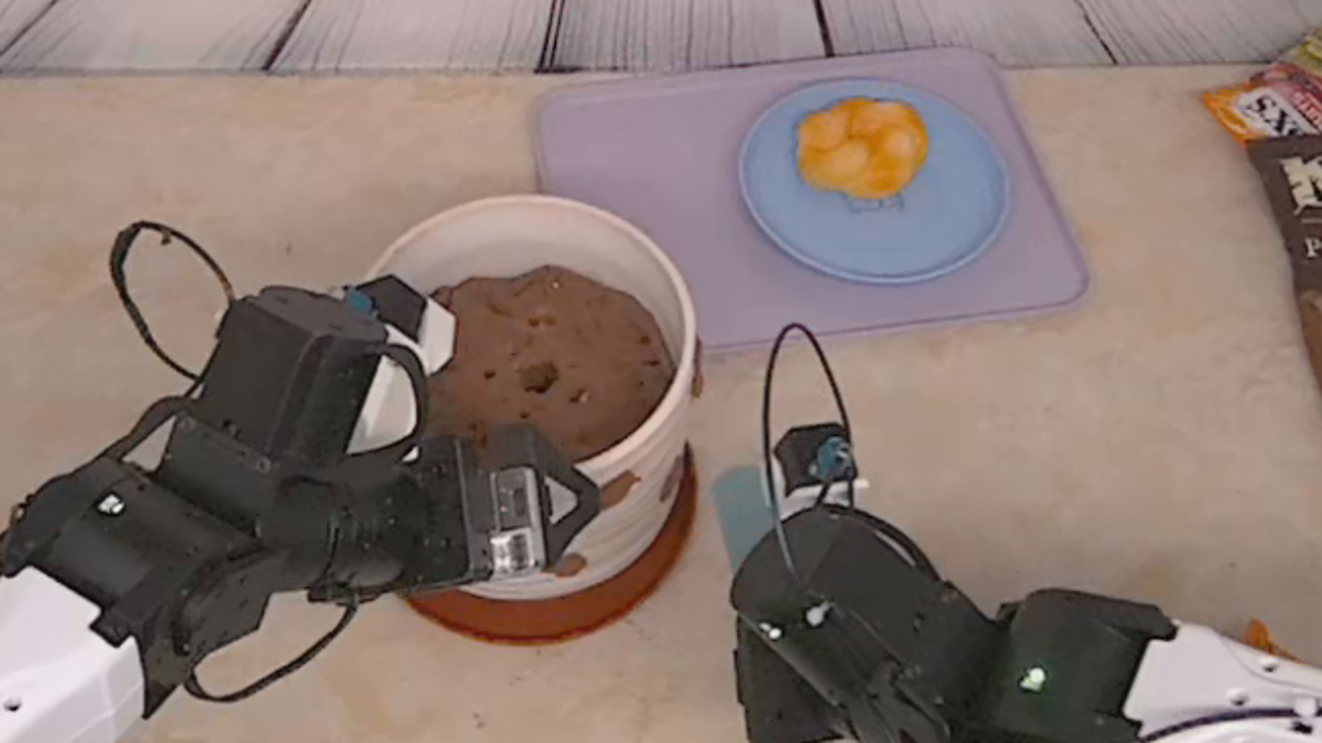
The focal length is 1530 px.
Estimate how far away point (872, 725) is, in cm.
65.0
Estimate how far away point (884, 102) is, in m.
1.170
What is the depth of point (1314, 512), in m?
0.995
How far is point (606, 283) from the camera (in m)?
0.957
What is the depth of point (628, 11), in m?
1.230
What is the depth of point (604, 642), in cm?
91.9
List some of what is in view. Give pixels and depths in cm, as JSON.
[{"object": "orange snack packet", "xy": [1314, 92], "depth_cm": 117.3}, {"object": "blue plate", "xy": [855, 179], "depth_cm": 113.2}, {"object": "knotted bread roll", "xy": [857, 145], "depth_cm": 113.8}]
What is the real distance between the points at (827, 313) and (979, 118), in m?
0.223
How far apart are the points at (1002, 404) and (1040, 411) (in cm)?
2.5
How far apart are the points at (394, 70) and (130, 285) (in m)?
0.649
